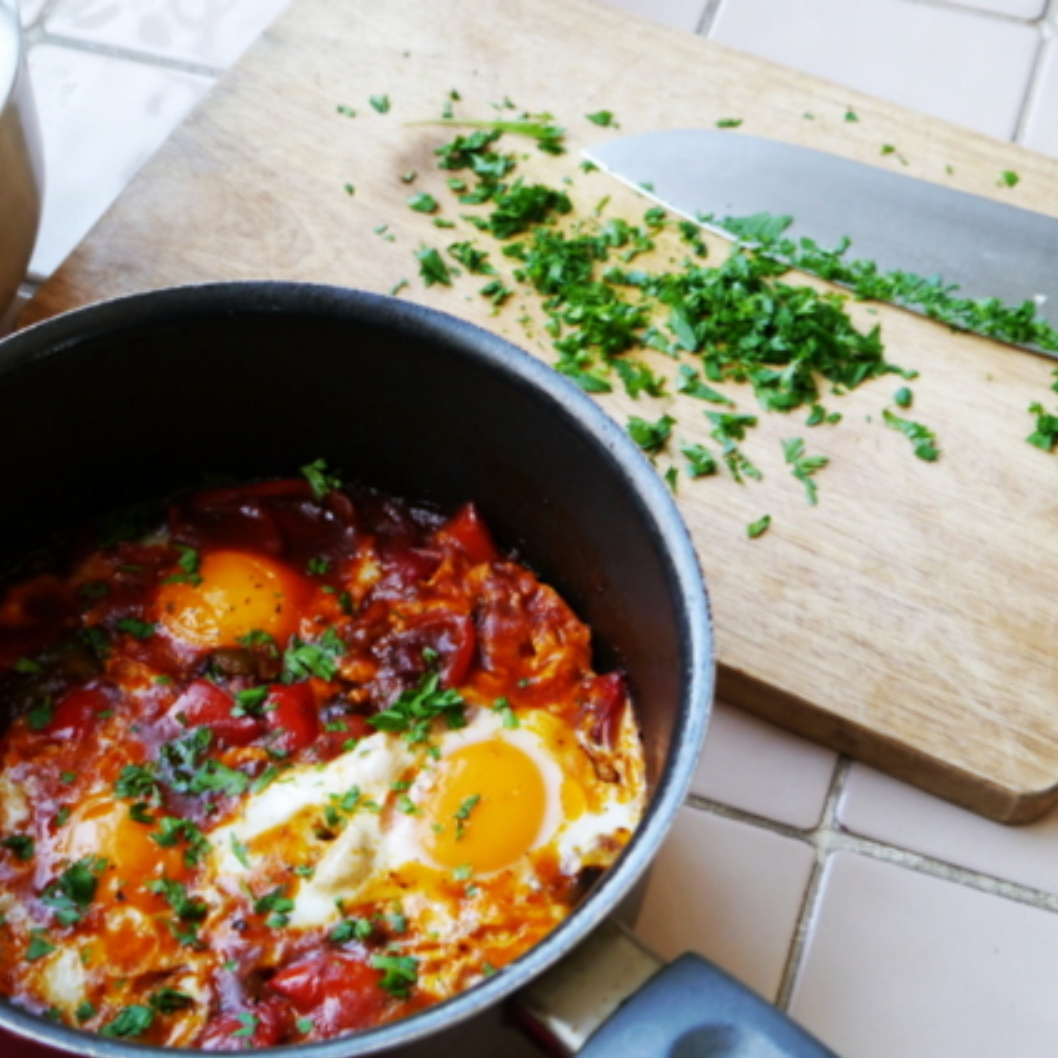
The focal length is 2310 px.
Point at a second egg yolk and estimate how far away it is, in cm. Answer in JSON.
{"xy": [231, 601], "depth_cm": 49.4}
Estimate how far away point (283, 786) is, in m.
0.468
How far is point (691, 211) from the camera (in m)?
0.560
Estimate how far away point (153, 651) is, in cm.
49.4
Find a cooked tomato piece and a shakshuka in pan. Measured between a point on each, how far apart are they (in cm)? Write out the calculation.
Cooked tomato piece: pixel (333, 994), depth ≈ 44.1 cm
Shakshuka in pan: pixel (251, 771), depth ≈ 47.2 cm
Offset in the image plane ≈ 4.3 cm
Depth offset = 47.2 − 44.1 = 3.1 cm
Distance = √(offset in the image plane² + depth offset²) = √(4.3² + 3.1²) = 5.3 cm
